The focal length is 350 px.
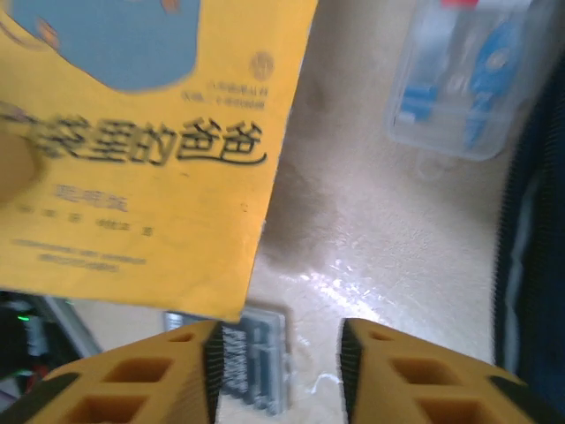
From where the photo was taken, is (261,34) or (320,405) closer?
(261,34)

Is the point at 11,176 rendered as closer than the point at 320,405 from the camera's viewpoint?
Yes

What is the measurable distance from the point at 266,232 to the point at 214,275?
5.8 cm

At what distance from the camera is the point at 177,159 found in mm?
119

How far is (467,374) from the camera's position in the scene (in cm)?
6.3

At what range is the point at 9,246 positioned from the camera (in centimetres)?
11.5

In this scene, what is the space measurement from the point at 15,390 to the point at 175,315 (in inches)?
8.42

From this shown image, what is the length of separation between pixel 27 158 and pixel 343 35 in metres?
0.13

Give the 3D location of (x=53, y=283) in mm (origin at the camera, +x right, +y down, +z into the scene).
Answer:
(-79, 25, 118)

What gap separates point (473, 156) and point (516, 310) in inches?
2.16

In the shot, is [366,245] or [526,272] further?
[366,245]

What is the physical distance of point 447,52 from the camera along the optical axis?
0.12 m

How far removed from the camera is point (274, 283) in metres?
0.18

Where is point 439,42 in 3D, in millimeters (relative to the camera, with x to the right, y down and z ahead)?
(56, -61, 124)

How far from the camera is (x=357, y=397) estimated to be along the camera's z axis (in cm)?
7.8

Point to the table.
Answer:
(380,222)

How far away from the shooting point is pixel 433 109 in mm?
129

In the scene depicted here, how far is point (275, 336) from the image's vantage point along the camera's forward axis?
17.9 centimetres
